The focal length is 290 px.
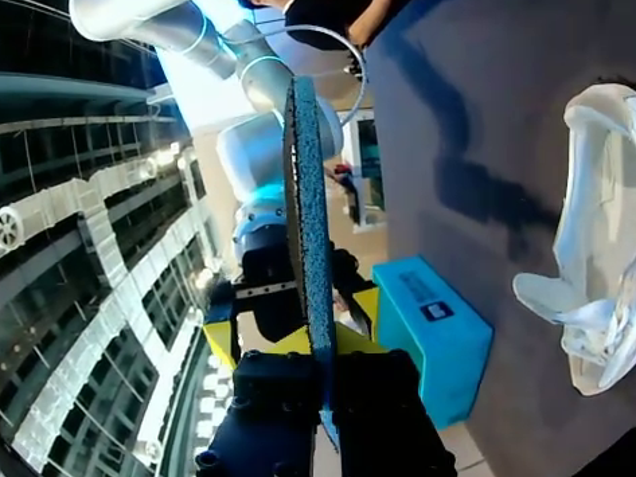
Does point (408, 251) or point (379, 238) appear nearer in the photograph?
point (408, 251)

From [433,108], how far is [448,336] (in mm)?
446

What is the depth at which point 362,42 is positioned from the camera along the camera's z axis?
38.65 inches

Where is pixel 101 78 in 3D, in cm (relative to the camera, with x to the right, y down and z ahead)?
(-415.8, -288.0, 354.9)

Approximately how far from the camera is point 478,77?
0.335 meters

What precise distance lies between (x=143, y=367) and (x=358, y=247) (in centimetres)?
449.8

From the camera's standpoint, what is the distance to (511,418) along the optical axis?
34.7cm

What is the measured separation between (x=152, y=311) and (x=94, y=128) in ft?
12.377

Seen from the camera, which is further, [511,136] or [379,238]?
[379,238]

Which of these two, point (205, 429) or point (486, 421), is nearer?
point (486, 421)

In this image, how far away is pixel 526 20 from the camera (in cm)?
19.1

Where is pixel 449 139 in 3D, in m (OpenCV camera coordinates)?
(0.251, -0.186, 0.475)

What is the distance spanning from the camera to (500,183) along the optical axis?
35.7 cm

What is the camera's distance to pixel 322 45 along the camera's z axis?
3.425 ft

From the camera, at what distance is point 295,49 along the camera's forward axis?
1.600m

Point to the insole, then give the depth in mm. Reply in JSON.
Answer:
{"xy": [305, 195], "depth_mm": 74}

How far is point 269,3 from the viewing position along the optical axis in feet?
3.166

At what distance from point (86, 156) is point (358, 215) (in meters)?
4.984
